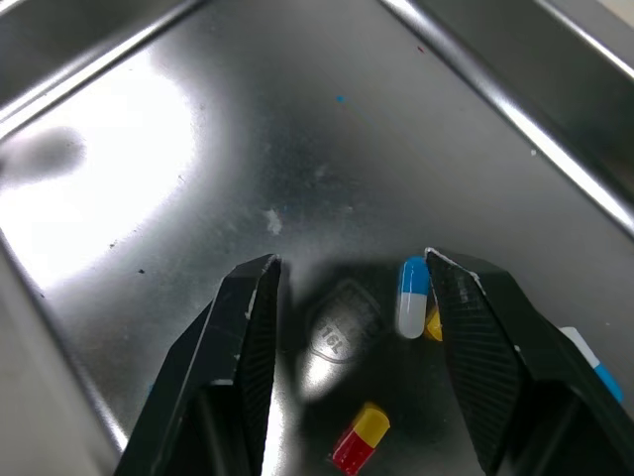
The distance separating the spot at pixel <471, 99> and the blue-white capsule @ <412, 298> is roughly 7 centimeters.
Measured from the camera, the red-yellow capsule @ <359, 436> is 10 centimeters away.
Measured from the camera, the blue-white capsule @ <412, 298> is 11 centimeters away.
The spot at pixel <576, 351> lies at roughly 6 centimeters from the camera.
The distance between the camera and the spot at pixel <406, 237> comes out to 12 centimeters.
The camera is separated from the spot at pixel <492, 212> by 12 centimeters.
